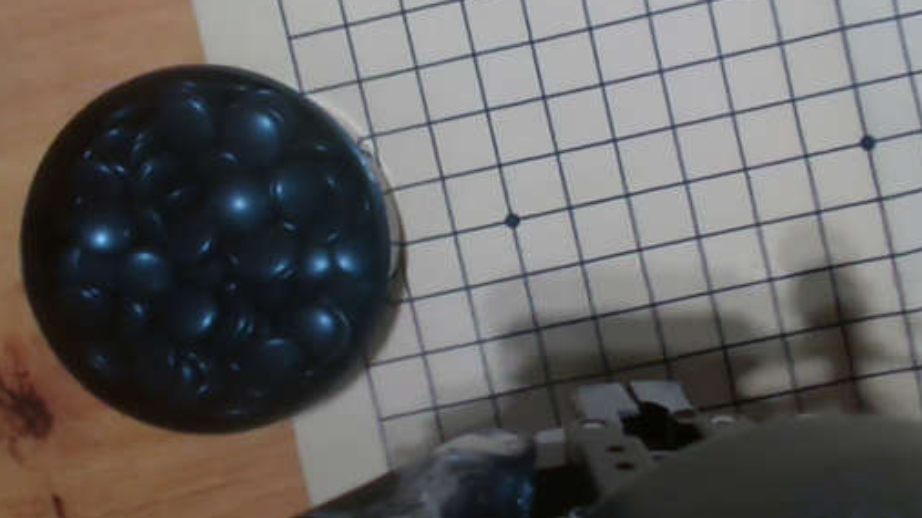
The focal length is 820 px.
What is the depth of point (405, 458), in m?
0.336
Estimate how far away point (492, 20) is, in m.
0.328
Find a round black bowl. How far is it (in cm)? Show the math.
Position in the image: (208, 254)
Endpoints: (74, 118), (336, 380)
Span in the image = √((336 - 74)² + (380 - 118)²) = 371 px
Real span ≈ 13.0 cm
Distance from the camera = focal length · real span / span in the image = 820 · 13.0 / 371 = 28.7 cm
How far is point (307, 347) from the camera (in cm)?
30.0
